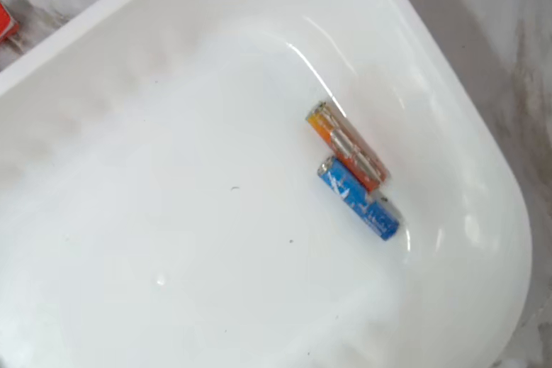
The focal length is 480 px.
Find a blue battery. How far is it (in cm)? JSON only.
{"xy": [370, 206], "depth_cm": 21.1}
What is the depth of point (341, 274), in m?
0.219
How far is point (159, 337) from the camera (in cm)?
21.6
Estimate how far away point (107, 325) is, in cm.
21.5
